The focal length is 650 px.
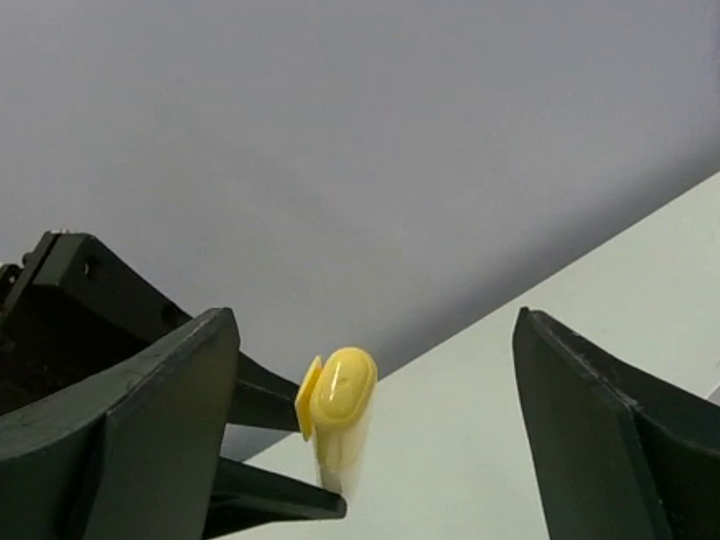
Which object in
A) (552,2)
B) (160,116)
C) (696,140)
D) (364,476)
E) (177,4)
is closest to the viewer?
(177,4)

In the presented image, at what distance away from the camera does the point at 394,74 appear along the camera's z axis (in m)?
0.565

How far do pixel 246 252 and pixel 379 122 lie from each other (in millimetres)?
174

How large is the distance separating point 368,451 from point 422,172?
0.931 feet

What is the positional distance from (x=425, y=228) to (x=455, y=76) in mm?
158

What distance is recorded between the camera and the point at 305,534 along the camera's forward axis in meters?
0.626

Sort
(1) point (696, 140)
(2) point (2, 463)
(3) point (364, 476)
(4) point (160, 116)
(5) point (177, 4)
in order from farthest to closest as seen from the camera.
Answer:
(1) point (696, 140) → (3) point (364, 476) → (4) point (160, 116) → (5) point (177, 4) → (2) point (2, 463)

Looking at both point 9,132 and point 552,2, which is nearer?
point 9,132

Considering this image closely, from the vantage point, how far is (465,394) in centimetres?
66.1

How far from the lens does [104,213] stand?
0.544 metres

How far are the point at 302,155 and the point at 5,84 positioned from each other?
23.7 cm

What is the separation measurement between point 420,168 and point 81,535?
0.573 metres

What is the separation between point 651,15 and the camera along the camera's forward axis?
2.039 ft

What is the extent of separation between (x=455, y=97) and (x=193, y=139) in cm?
24.1

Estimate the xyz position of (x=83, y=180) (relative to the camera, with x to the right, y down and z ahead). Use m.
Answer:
(-0.223, -0.073, 0.522)

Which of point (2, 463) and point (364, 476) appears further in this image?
point (364, 476)

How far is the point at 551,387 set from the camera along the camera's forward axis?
115 millimetres

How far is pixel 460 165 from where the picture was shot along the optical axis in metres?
0.641

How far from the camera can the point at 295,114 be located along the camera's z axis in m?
0.555

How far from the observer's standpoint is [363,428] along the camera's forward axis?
0.607 ft

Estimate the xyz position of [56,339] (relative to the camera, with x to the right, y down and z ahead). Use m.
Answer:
(-0.097, 0.022, 0.211)

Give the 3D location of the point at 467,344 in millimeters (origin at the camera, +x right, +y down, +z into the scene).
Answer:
(116, 80, 704)

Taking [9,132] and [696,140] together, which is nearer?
[9,132]
